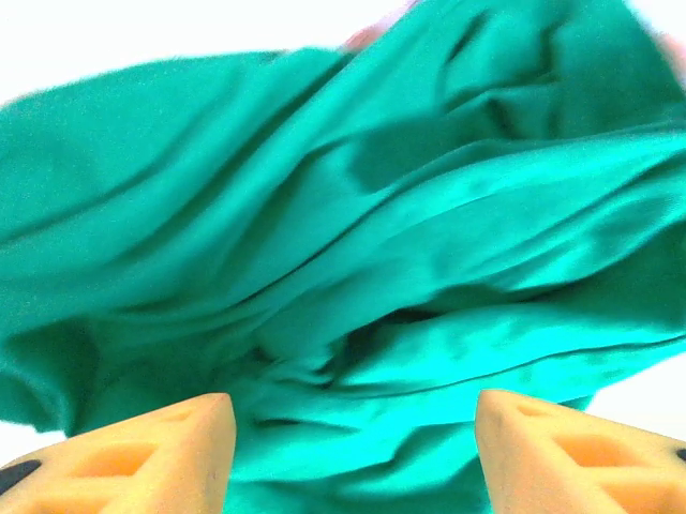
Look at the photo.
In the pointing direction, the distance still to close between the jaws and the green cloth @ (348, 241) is 4.3 inches.
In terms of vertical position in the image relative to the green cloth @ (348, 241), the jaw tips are further down.
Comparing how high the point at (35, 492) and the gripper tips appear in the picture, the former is lower.
